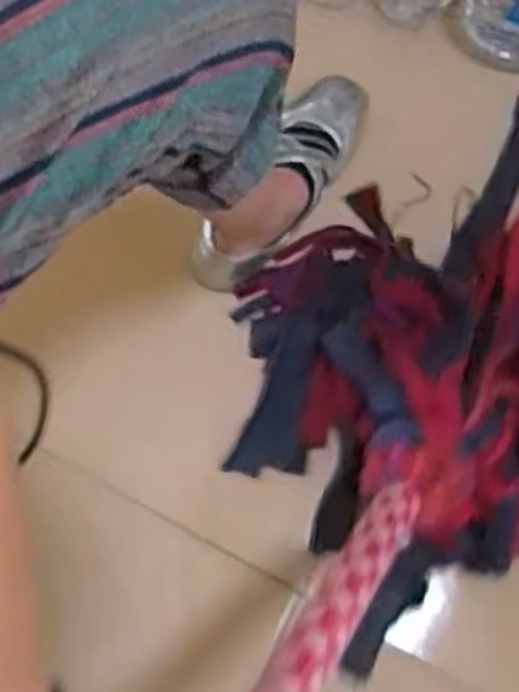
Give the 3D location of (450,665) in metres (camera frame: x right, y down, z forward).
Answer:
(0.171, 0.283, 0.850)

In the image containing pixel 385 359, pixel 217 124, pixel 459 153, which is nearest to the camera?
pixel 217 124

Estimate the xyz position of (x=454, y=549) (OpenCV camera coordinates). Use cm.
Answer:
(16.1, 16.6, 77.1)

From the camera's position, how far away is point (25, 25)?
0.33m

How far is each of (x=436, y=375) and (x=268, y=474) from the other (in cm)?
17.7

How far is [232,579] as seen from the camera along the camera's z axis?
80.2 cm

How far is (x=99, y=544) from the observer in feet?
2.66

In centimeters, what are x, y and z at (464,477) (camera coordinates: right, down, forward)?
(16.3, 10.2, 73.5)

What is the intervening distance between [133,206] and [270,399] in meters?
0.23

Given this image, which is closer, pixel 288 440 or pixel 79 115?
pixel 79 115

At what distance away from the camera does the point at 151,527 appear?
2.691 ft

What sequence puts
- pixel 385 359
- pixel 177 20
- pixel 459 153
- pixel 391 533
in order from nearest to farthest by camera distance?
pixel 177 20, pixel 391 533, pixel 385 359, pixel 459 153

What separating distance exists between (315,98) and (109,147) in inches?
22.11

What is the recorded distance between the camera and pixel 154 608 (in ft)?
2.60

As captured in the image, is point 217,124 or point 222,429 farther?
point 222,429

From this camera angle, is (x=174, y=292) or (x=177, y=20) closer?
(x=177, y=20)

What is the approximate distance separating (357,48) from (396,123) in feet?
0.32

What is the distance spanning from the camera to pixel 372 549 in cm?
63.3

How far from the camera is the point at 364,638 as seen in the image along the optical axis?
0.79 m

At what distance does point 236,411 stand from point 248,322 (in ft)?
0.28

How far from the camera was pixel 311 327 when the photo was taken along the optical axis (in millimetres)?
842

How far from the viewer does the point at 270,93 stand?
42.8 centimetres

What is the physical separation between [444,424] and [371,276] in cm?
16.0
